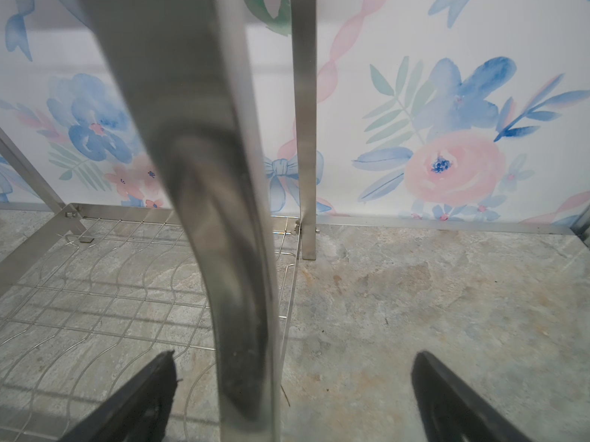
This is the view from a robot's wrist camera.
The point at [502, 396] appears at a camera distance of 10 inches.
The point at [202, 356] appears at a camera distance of 11 inches.
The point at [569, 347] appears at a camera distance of 11 inches.
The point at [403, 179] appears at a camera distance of 16 inches.
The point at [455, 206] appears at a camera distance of 17 inches.
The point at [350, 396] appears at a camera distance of 10 inches.
